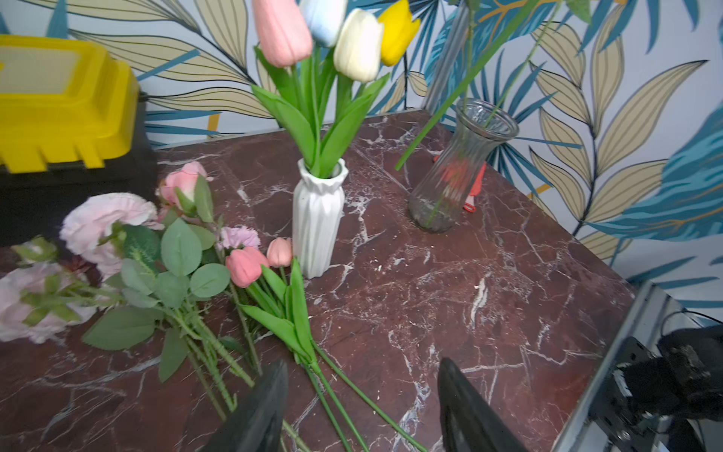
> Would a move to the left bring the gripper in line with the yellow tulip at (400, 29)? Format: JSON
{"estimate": false}
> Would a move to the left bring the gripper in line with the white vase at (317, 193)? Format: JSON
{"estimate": true}
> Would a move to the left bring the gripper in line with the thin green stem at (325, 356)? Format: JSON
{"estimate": true}
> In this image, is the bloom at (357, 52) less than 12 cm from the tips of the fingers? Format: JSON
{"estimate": false}
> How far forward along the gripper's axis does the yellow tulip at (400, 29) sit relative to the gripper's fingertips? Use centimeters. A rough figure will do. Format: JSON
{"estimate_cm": 19}
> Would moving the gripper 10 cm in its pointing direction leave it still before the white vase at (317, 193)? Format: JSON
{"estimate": true}
